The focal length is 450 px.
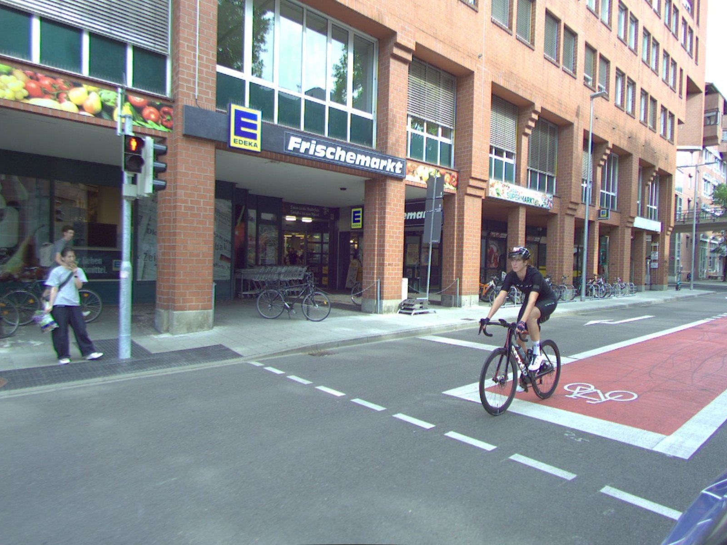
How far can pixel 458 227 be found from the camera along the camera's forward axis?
1495 cm

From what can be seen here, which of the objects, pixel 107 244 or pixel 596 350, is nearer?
pixel 596 350

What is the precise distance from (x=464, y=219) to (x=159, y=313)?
9.81m

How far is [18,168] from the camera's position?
10.2 metres

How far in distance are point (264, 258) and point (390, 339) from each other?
870 cm

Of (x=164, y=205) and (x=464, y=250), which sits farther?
(x=464, y=250)

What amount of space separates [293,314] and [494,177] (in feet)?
29.8

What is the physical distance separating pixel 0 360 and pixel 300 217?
1422 centimetres

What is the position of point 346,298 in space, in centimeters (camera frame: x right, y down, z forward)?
(-59, 86, 1538)

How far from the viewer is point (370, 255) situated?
1263 cm

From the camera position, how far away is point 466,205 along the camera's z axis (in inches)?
584

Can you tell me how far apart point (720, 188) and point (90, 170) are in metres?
59.4

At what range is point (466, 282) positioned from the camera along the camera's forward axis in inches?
588

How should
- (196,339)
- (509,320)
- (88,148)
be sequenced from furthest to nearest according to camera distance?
1. (88,148)
2. (196,339)
3. (509,320)

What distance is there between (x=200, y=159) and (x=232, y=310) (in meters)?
3.98

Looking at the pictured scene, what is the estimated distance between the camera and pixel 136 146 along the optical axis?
6.72 metres

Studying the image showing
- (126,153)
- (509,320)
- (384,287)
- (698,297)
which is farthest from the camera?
(698,297)

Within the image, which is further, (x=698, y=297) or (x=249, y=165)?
(x=698, y=297)

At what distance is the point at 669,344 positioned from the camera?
9.18 meters

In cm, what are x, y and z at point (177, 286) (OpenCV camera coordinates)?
(-358, 25, 862)

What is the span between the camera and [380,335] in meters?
9.42

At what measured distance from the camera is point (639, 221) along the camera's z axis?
86.0ft

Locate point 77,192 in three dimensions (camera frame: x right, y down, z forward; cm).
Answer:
(-990, -266, 1533)
